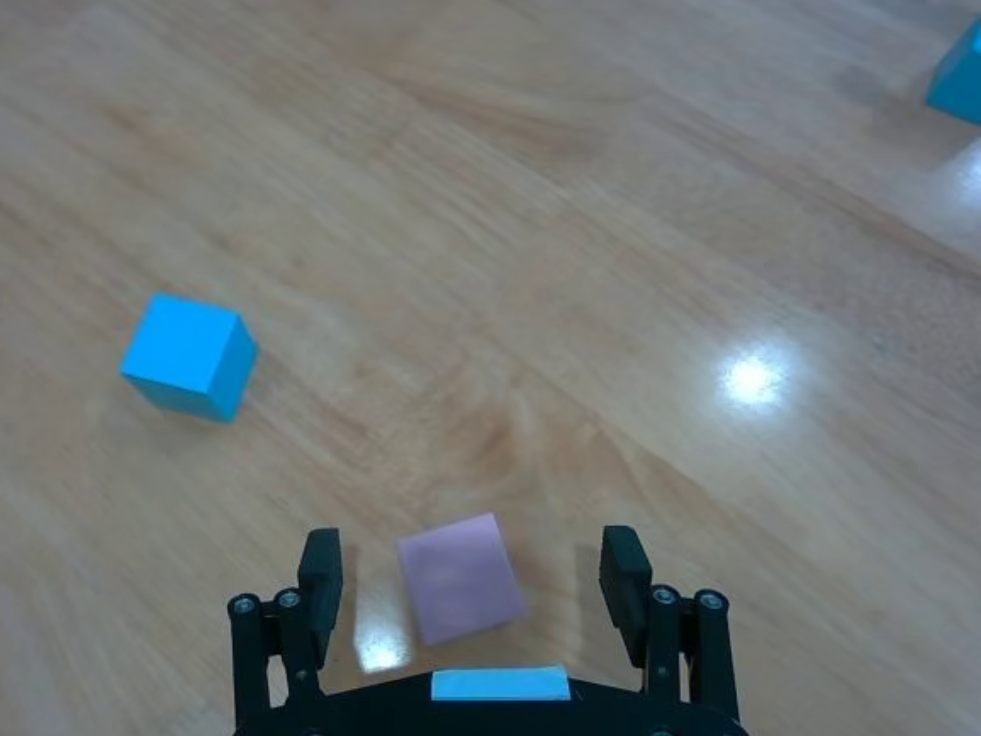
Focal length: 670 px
1. What is the distance between the camera and the light blue block located at 190,356?
a. 13.8 cm
b. 21.3 cm
b. 21.3 cm
2. Does a 3 cm opening suffice to grasp the light blue block located at 190,356 across its width?
a. No
b. Yes
a. No
